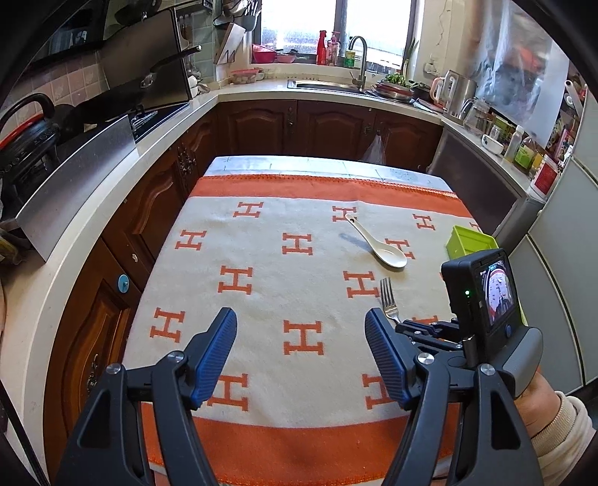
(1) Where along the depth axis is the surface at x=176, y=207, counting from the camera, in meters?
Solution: 0.600
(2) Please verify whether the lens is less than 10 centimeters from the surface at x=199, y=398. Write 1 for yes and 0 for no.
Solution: 1
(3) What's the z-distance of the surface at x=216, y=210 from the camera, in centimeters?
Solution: 39.9
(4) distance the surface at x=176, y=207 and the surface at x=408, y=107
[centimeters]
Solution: 106.9
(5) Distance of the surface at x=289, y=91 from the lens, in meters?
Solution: 0.797
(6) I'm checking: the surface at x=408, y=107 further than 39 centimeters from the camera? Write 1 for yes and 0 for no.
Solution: 1
